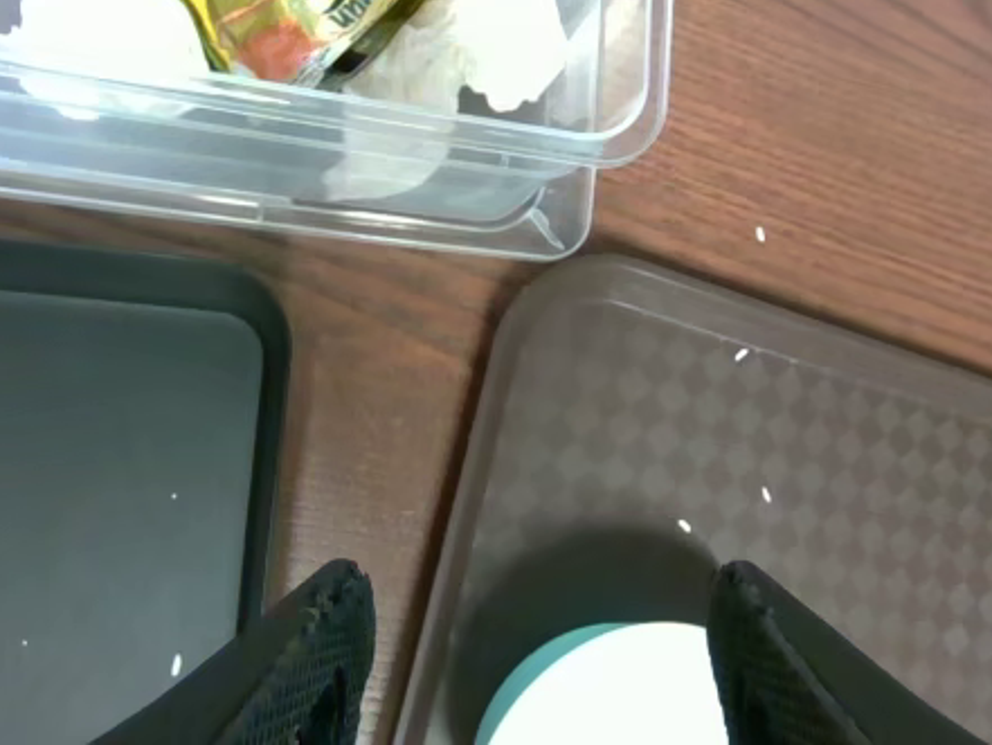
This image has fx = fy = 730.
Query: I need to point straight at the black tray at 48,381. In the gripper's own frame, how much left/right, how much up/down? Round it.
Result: 15 centimeters left; 4 centimeters down
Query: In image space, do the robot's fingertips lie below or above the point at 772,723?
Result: Above
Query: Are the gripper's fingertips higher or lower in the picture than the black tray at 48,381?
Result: Lower
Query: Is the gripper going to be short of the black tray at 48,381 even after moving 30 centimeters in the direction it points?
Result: No
